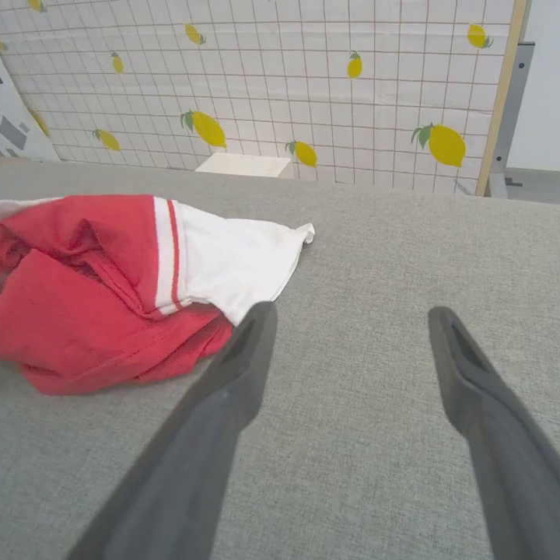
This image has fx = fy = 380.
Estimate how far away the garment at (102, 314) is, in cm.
24.0
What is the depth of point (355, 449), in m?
0.203
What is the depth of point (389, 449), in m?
0.203
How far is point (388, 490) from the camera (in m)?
0.189
